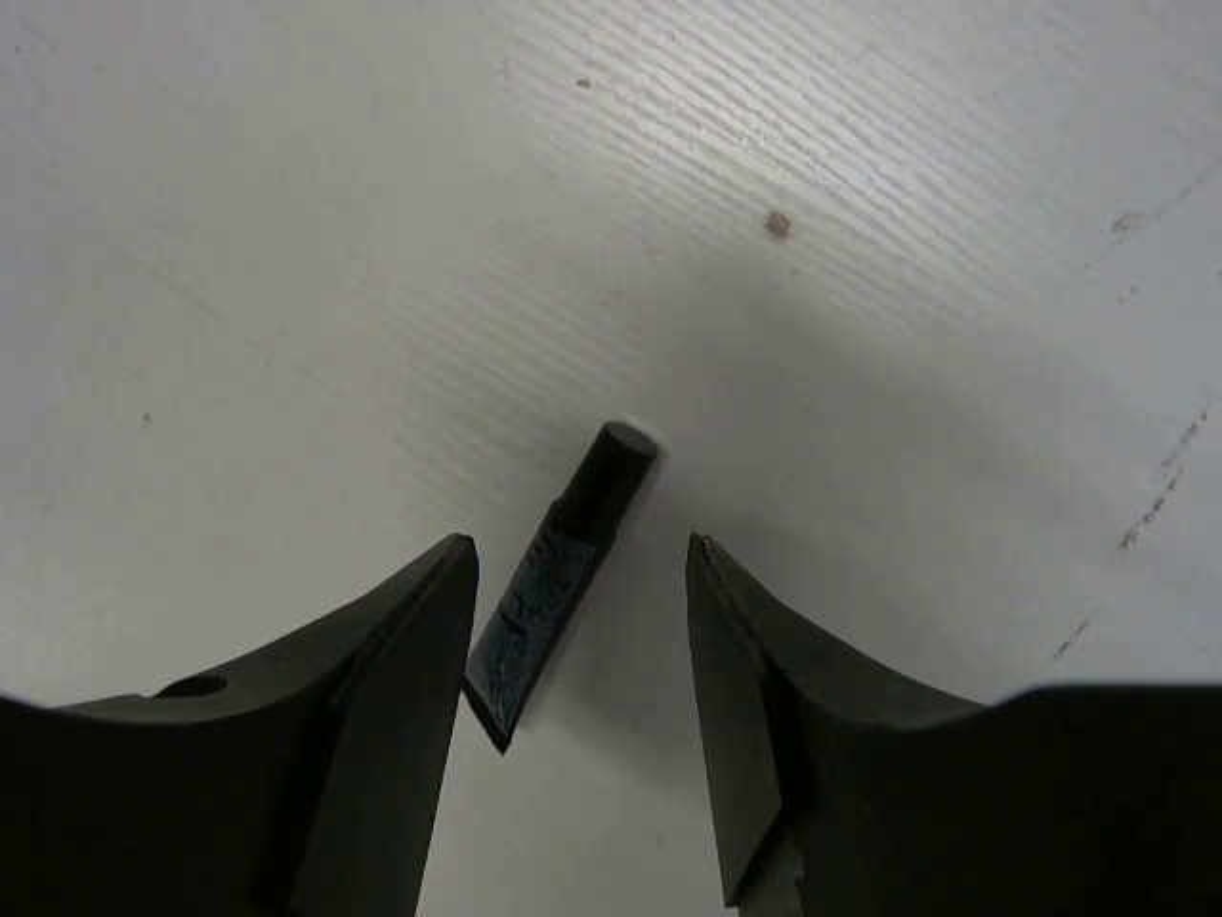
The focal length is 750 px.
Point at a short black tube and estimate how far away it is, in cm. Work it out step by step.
Pixel: (608, 469)
Opposite edges: (519, 564), (583, 598)
Size in pixels = sqrt((583 - 519)^2 + (598 - 564)^2) = 72 px
Real size ≈ 1.9 cm
Distance from the camera = focal length * real size / size in pixels = 750 * 1.9 / 72 = 19.8 cm
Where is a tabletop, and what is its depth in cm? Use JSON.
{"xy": [917, 289], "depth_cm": 16.9}
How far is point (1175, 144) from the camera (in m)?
0.151
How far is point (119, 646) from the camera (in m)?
0.247
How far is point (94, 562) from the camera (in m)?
0.239
